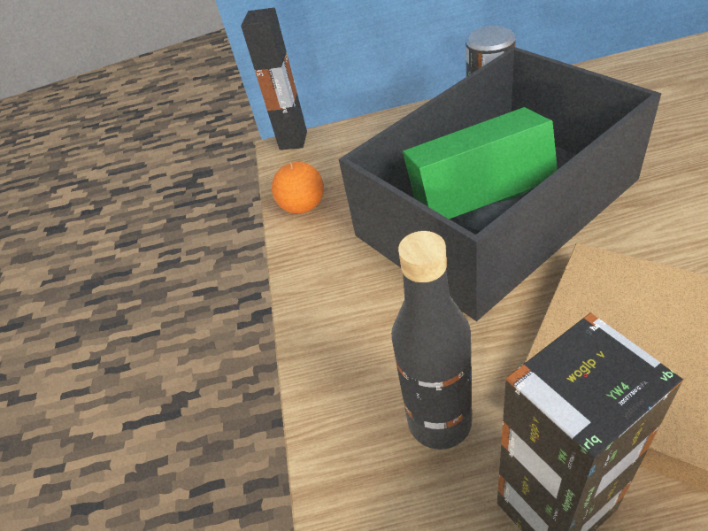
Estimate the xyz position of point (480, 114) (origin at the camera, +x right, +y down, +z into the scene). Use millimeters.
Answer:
(168, -201, 746)

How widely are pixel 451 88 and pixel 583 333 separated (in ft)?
1.43

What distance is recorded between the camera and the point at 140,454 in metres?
1.50

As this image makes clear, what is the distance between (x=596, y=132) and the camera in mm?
699

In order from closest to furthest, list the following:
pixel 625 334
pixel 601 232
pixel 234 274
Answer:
pixel 625 334 < pixel 601 232 < pixel 234 274

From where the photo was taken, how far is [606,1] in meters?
1.04

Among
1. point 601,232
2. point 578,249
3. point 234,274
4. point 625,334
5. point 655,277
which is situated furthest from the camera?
point 234,274

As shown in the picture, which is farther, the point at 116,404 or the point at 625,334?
the point at 116,404

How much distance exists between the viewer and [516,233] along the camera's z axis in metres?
0.55

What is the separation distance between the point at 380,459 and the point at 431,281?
22.2cm

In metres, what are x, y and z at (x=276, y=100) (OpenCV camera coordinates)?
(-0.111, -0.237, 0.803)

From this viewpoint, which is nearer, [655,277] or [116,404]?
[655,277]

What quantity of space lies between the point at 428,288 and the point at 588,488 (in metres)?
0.15

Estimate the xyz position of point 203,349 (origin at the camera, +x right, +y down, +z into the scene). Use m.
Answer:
(-0.459, 0.254, 1.705)

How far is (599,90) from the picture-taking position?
66.2 cm

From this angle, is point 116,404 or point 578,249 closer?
point 578,249

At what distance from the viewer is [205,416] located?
154.3 cm

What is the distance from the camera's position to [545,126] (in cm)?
58.2

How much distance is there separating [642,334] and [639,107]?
0.832ft

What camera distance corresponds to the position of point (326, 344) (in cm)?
60.4

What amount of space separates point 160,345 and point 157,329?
6.9 centimetres

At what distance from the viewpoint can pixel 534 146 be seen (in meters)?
0.59

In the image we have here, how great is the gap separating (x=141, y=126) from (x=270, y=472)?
1.92 m
